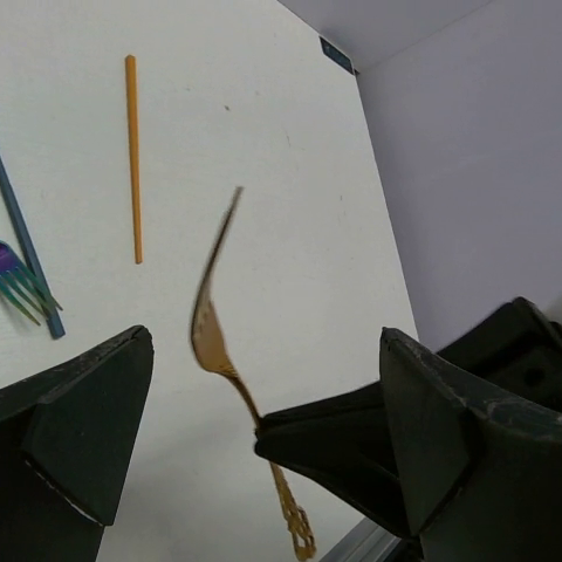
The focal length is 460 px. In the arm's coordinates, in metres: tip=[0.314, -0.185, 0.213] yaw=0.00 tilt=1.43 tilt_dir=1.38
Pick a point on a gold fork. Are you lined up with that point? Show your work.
Gold fork: pixel (212, 356)
Where the gripper would land if lowered straight down: (201, 353)
Offset right in the picture ≈ 0.006 m
Offset up in the picture ≈ 0.000 m
Picture right, in the arm's axes = (cos(yaw), sin(yaw)) = (cos(0.00), sin(0.00)) = (1.000, 0.000)
Picture up, in the arm's axes = (-sin(yaw), cos(yaw)) = (0.000, 1.000)
Move = offset right · picture right + offset up · picture up = 0.006 · (1.000, 0.000) + 0.000 · (0.000, 1.000) = (0.006, 0.000) m
Goal = tip + move = (0.314, -0.185) + (0.006, 0.000) = (0.320, -0.185) m
Distance to move = √(0.006² + 0.000²) = 0.006 m
Lined up (within 0.02 m)? 0.006 < 0.02, so yes
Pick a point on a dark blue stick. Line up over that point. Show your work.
Dark blue stick: pixel (20, 227)
Where the gripper would land if lowered straight down: (201, 353)
Offset right in the picture ≈ -0.016 m
Offset up in the picture ≈ 0.110 m
Picture right, in the arm's axes = (cos(yaw), sin(yaw)) = (cos(0.00), sin(0.00)) = (1.000, 0.000)
Picture up, in the arm's axes = (-sin(yaw), cos(yaw)) = (0.000, 1.000)
Move = offset right · picture right + offset up · picture up = -0.016 · (1.000, 0.000) + 0.110 · (0.000, 1.000) = (-0.016, 0.110) m
Goal = tip + move = (0.314, -0.185) + (-0.016, 0.110) = (0.298, -0.075) m
Distance to move = √((-0.016)² + 0.110²) = 0.111 m
Already lined up (within 0.02 m)? 0.111 ≥ 0.02, so no
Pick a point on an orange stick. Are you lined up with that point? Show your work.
Orange stick: pixel (131, 88)
Where the gripper would land if lowered straight down: (201, 353)
Offset right in the picture ≈ 0.035 m (as if seen from straight overhead; perspective puts the point's pixel left of the landing spot)
Offset up in the picture ≈ 0.275 m
Picture right, in the arm's axes = (cos(yaw), sin(yaw)) = (cos(0.00), sin(0.00)) = (1.000, 0.000)
Picture up, in the arm's axes = (-sin(yaw), cos(yaw)) = (0.000, 1.000)
Move = offset right · picture right + offset up · picture up = 0.035 · (1.000, 0.000) + 0.275 · (0.000, 1.000) = (0.035, 0.275) m
Goal = tip + move = (0.314, -0.185) + (0.035, 0.275) = (0.349, 0.090) m
Distance to move = √(0.035² + 0.275²) = 0.277 m
Lined up (within 0.02 m)? 0.277 ≥ 0.02, so no
